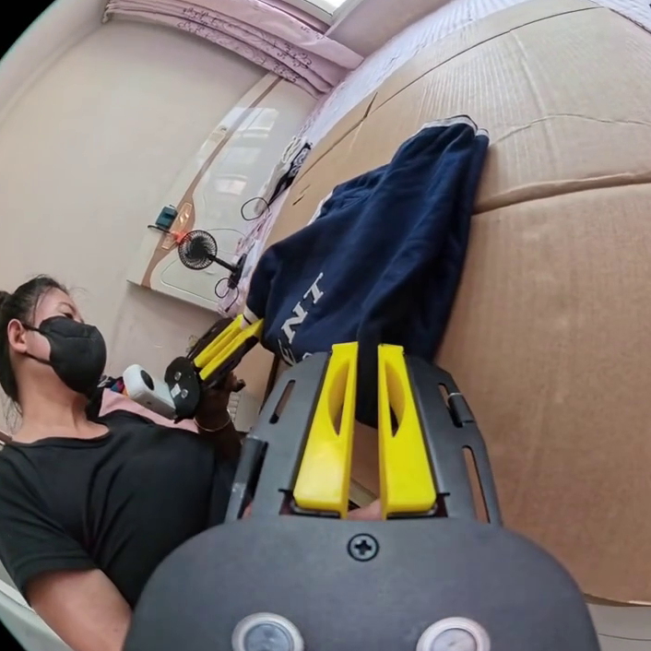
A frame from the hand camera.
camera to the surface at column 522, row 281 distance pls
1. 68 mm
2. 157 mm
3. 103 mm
2
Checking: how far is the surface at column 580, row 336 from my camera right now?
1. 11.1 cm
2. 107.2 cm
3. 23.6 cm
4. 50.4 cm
1
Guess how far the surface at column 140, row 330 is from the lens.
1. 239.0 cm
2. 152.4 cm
2
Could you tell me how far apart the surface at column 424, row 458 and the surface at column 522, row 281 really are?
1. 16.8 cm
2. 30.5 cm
1
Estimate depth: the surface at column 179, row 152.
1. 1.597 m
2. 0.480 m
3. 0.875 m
1
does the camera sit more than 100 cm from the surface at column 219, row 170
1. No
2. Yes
2
